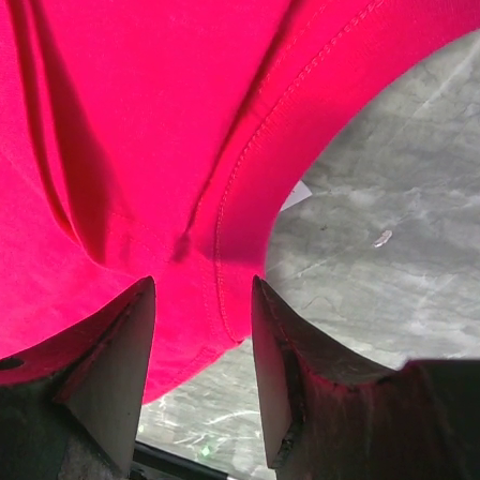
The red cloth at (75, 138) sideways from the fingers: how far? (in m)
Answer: left 0.043 metres
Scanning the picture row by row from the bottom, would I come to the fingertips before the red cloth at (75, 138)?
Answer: yes
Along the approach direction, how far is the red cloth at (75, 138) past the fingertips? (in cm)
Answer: 3.5 centimetres
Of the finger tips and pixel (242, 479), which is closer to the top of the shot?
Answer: the finger tips
